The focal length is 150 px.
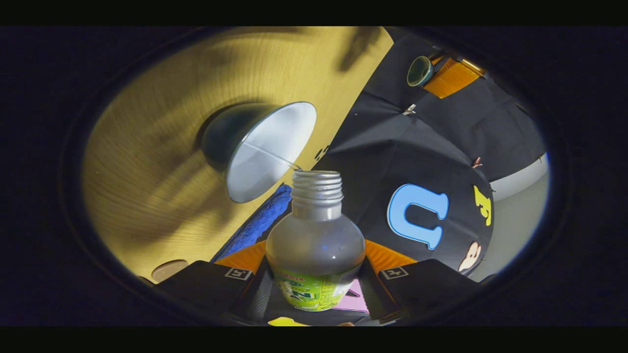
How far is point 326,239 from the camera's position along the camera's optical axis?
8.1cm

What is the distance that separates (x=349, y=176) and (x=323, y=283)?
20.88 inches

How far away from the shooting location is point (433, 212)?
0.44 meters

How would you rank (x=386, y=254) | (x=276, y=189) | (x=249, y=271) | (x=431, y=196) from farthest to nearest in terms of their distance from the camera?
(x=431, y=196)
(x=276, y=189)
(x=386, y=254)
(x=249, y=271)

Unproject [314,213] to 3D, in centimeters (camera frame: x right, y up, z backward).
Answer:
(0.0, -1.7, -8.6)

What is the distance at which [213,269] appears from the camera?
0.199 ft

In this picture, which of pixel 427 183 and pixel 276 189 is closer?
pixel 276 189

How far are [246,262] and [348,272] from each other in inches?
2.83

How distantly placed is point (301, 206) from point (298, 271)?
0.153 ft

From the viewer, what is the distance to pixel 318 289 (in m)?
0.08

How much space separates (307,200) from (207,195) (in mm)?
122

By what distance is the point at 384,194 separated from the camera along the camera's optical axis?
0.52 m

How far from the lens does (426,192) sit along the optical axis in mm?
461

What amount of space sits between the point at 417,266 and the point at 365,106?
28.86 inches

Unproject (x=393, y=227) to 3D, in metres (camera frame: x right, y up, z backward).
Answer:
(0.275, -0.153, -0.443)

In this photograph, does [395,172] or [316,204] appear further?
[395,172]

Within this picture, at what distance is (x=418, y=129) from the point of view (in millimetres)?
507

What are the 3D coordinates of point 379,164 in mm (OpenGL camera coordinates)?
(275, 112, -578)

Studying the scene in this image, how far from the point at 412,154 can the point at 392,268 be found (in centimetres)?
65.6

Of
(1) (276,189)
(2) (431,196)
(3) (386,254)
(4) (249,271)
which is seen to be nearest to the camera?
(4) (249,271)

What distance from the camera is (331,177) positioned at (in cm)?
8.5

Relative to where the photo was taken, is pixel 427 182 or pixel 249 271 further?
pixel 427 182

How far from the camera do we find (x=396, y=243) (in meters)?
0.41
